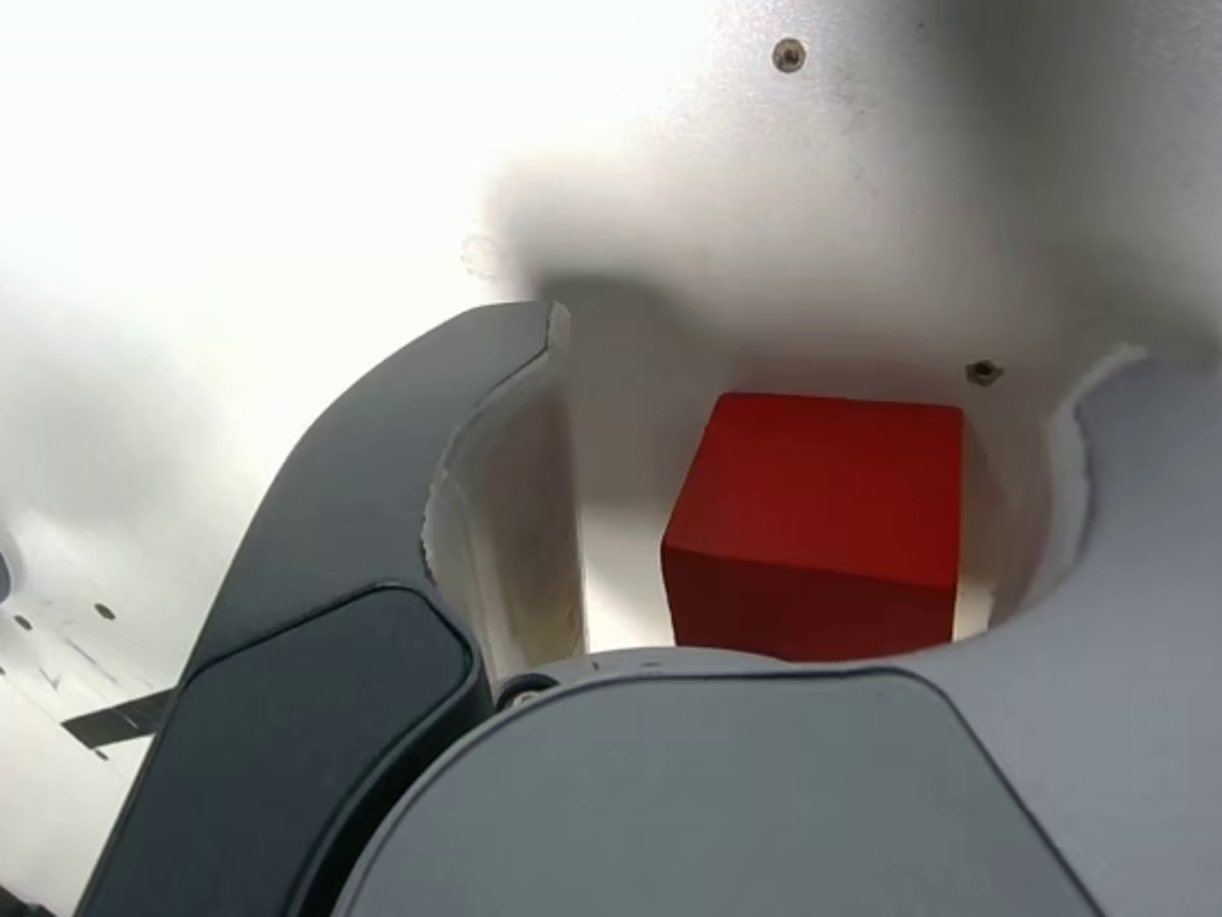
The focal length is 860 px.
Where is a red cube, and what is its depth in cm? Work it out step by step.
Location: (812, 542)
Edge pixels: (671, 521), (960, 536)
Span in the image = √((960 - 671)² + (536 - 521)²) = 289 px
True span ≈ 4.0 cm
Depth = focal length · true span / span in the image = 860 · 4.0 / 289 = 11.9 cm
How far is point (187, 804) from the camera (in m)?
0.061
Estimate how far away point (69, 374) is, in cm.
23.2
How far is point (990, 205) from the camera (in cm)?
12.0
